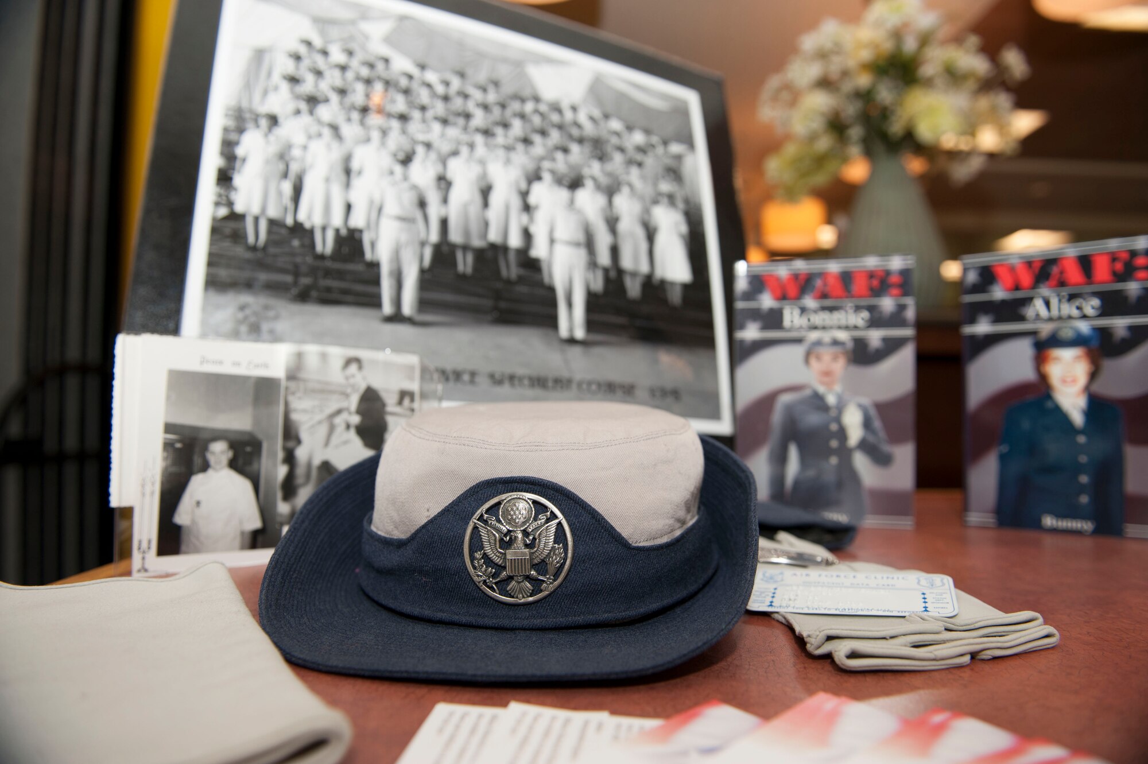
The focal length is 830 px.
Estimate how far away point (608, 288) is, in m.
0.67
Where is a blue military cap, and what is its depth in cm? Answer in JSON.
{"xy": [518, 547], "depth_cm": 35.9}
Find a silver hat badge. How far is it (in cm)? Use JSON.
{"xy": [519, 549], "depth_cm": 35.9}
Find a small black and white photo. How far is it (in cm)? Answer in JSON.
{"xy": [219, 464], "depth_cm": 46.8}
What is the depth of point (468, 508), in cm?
36.7
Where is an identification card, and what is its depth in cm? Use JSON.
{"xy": [852, 592], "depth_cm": 41.3}
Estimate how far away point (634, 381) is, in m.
0.66
